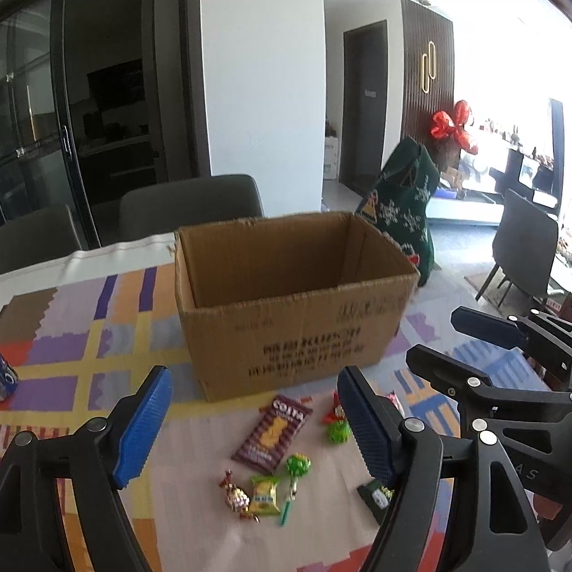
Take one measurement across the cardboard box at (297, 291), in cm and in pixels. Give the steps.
Real span ~ 19.8 cm
Opposite edges: (285, 216), (312, 379)
Span in pixels = sqrt((312 - 285)**2 + (379 - 216)**2) = 165 px
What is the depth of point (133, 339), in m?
0.385
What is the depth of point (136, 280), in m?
0.505
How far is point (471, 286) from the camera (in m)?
1.582
